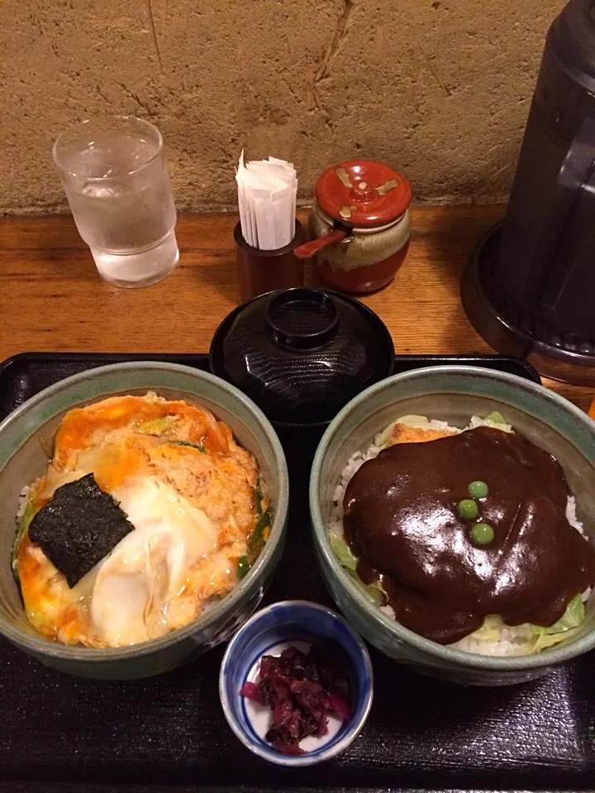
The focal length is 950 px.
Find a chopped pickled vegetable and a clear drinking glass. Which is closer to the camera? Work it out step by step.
Chopped pickled vegetable: at (302, 692), depth: about 43.0 cm
Clear drinking glass: at (120, 197), depth: about 58.6 cm
Comparison: 43.0 < 58.6
Answer: chopped pickled vegetable
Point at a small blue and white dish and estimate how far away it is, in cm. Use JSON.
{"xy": [275, 640], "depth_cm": 45.9}
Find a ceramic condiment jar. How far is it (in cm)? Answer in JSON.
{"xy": [360, 225], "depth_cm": 57.5}
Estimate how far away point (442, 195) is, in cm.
68.0
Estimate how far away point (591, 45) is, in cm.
47.0
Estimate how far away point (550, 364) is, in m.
0.582
